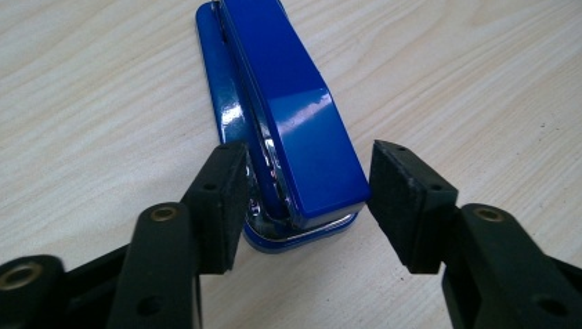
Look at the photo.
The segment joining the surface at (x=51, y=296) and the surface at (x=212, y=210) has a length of 0.034 m.
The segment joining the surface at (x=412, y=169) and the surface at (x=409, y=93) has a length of 0.104 m.
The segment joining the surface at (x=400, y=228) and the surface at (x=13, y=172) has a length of 0.167 m.
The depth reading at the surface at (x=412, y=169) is 0.084 m.
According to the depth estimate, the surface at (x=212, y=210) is 0.074 m from the camera.
